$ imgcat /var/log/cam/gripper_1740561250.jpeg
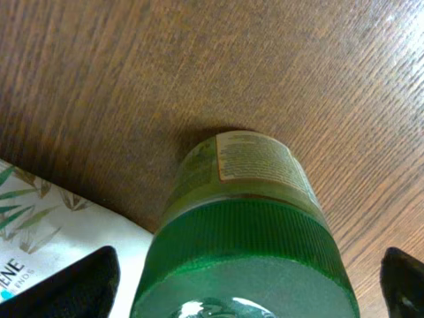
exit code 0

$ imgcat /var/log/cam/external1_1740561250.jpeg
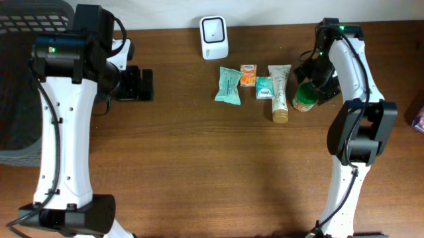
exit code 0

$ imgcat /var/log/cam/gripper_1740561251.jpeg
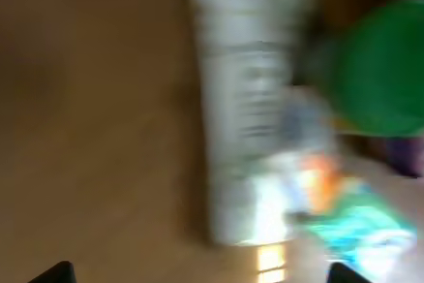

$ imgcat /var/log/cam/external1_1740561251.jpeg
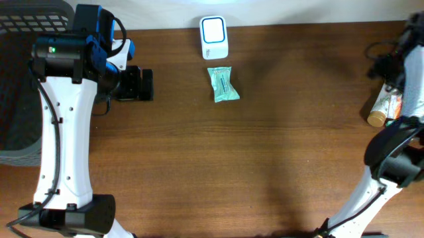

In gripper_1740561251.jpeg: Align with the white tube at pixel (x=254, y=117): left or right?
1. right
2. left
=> 1
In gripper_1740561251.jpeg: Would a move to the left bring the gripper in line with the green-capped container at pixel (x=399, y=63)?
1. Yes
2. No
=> 2
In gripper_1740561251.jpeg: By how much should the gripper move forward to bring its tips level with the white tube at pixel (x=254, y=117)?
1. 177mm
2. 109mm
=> 2
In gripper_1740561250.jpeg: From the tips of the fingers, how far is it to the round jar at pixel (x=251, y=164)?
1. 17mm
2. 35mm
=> 2
